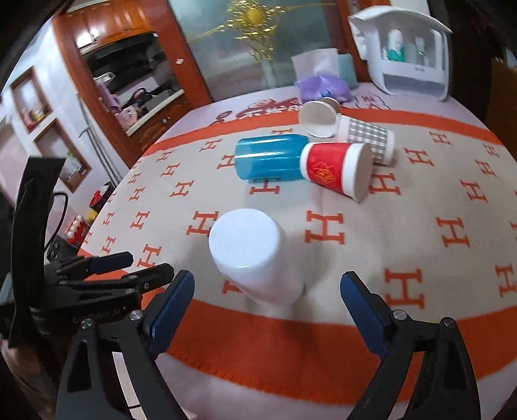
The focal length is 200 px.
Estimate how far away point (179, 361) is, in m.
0.166
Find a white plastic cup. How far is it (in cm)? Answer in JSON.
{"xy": [255, 255], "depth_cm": 12.2}
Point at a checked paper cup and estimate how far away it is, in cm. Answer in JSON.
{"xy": [366, 137], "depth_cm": 22.8}
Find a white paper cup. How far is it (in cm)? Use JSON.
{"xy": [318, 119], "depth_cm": 32.0}
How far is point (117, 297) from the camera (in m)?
0.088
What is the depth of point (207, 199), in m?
0.316
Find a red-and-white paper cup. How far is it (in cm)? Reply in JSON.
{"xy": [336, 171], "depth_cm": 20.7}
